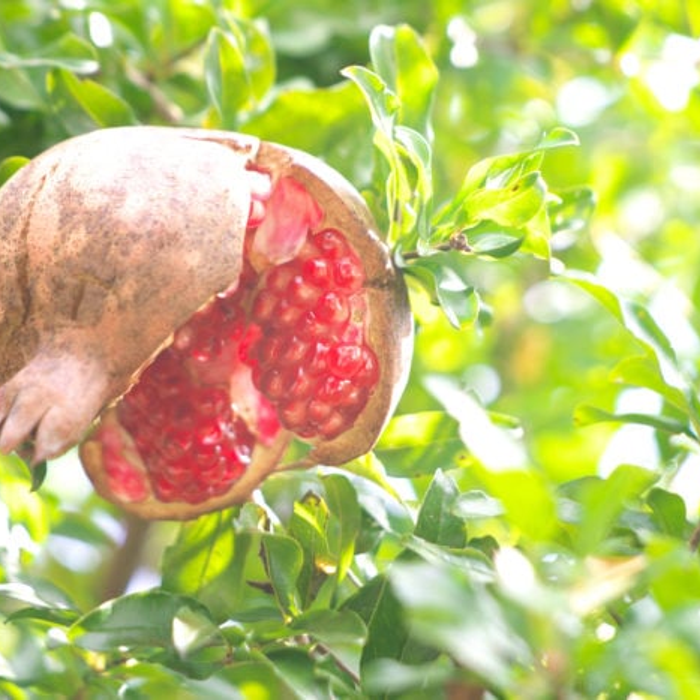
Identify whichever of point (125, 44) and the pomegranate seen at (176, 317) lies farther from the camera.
Point (125, 44)
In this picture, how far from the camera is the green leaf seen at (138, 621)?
393 millimetres
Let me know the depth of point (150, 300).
378 millimetres
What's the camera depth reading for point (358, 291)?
420 millimetres
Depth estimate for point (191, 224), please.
379 millimetres
